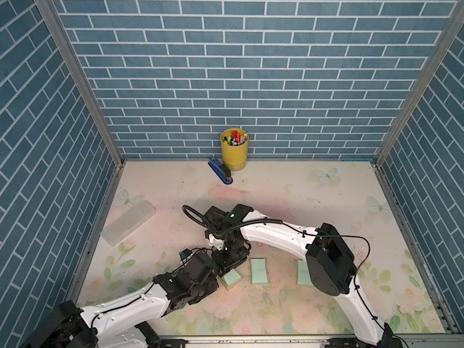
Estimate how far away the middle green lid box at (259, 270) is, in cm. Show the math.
Edges: (259, 257), (259, 284)
Physical span ~ 8.6 cm
Apparent span = 284 - 257 = 27 px
Focal length ~ 270 px
Depth = focal length * physical span / apparent span = 270 * 8.6 / 27 = 86.0 cm
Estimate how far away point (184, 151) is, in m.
1.243
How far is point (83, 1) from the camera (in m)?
0.787
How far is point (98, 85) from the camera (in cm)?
98.5
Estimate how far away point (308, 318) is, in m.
0.818
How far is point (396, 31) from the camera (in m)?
0.855
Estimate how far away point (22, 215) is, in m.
0.708
